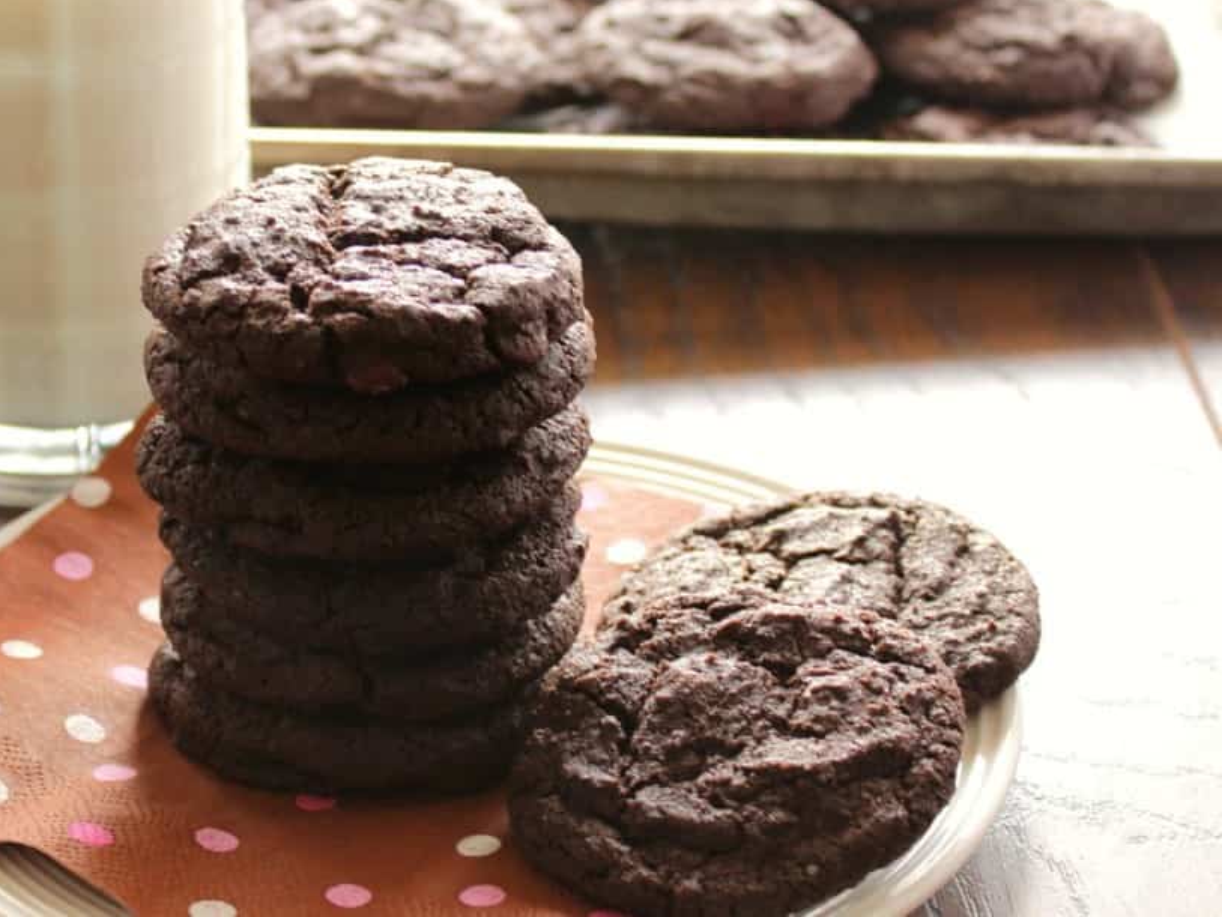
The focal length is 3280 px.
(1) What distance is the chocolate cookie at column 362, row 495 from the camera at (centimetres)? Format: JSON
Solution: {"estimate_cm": 55.8}
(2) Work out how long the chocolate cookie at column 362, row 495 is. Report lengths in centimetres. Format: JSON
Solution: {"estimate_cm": 7.0}
